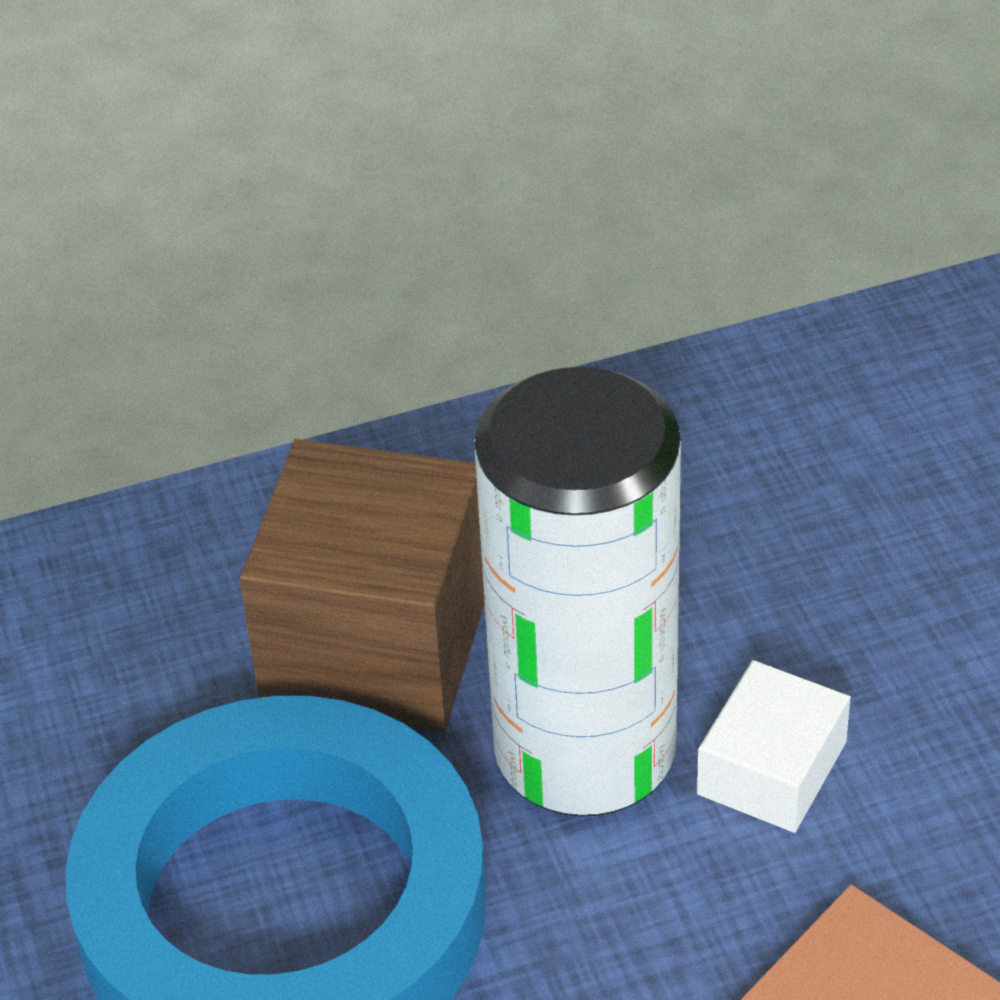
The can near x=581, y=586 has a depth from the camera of 26.9 inches.
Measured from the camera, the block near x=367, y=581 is 29.4 inches away.
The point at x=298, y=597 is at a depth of 29.6 inches.
